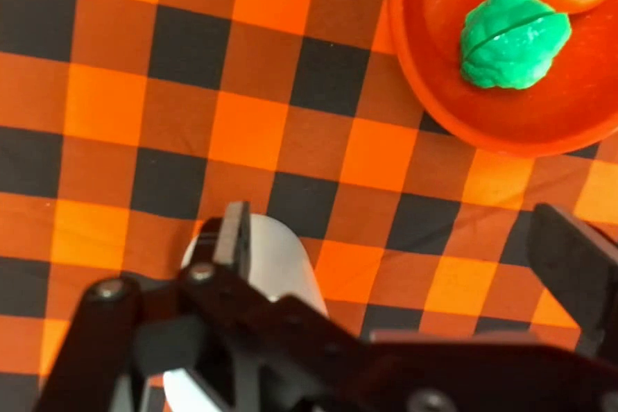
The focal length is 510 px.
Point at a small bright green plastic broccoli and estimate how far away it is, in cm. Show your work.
Location: (515, 38)
Edge pixels: (467, 16), (549, 68)
Apparent size = √((549 − 467)² + (68 − 16)²) = 97 px
Real size ≈ 5.2 cm
Distance from the camera = focal length × real size ÷ apparent size = 510 × 5.2 ÷ 97 = 27.3 cm
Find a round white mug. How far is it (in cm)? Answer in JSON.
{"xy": [281, 253], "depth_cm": 27.8}
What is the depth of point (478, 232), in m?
0.342
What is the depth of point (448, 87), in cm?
28.7
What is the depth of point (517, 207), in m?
0.341
